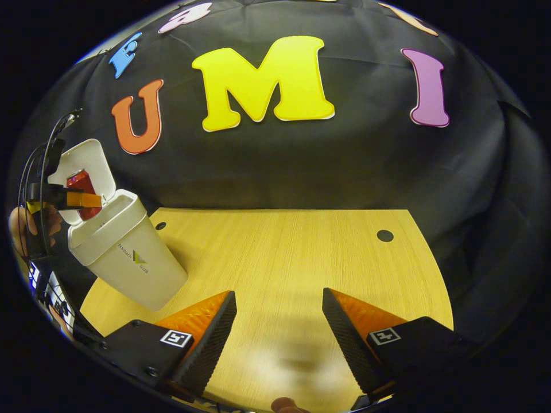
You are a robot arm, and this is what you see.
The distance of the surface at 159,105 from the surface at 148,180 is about 35.0 centimetres.
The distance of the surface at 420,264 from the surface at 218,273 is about 55.6 centimetres.
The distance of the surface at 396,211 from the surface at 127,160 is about 110.5 centimetres.
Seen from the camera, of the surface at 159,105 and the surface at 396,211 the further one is the surface at 396,211.
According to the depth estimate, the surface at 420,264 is 36.4 centimetres from the camera.
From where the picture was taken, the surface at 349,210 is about 61.7 centimetres away.
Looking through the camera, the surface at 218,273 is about 44.7 centimetres away.
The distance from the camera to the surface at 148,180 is 62.2 centimetres.
